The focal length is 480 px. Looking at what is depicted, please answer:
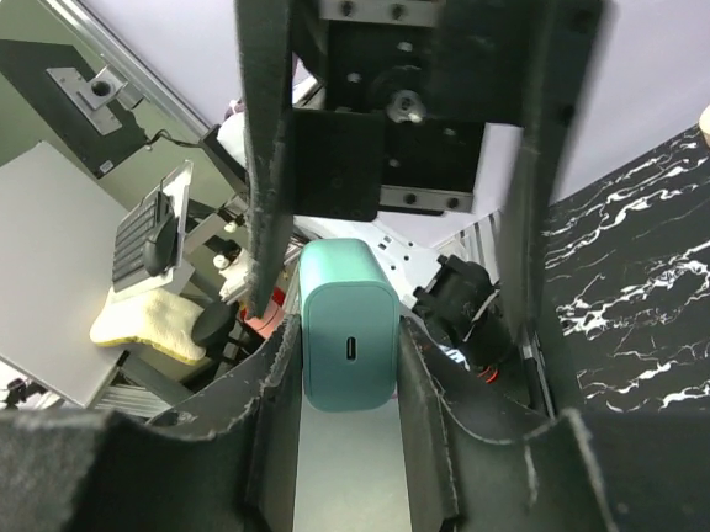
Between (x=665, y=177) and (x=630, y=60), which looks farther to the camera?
(x=630, y=60)

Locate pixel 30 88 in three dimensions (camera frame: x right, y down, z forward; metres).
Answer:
(-0.434, -0.238, 0.637)

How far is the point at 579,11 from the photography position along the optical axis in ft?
0.54

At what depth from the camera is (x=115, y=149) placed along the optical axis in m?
0.76

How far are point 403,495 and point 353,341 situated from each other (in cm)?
48.5

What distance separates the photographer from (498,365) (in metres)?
0.58

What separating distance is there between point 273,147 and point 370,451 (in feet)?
1.82

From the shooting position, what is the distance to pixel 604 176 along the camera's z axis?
0.70m

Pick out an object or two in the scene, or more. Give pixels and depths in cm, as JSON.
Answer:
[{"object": "teal block", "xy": [349, 330], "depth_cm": 13.6}]

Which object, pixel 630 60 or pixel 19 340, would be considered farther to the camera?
pixel 19 340

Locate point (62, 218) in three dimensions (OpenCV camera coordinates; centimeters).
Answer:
(-137.3, -22.2, 224.9)

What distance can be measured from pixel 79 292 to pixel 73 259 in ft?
0.54

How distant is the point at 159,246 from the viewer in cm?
72.5

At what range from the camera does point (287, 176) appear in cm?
18.8

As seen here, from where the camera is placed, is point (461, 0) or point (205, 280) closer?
point (461, 0)

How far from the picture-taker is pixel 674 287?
1.636ft

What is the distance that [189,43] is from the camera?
72.0 cm
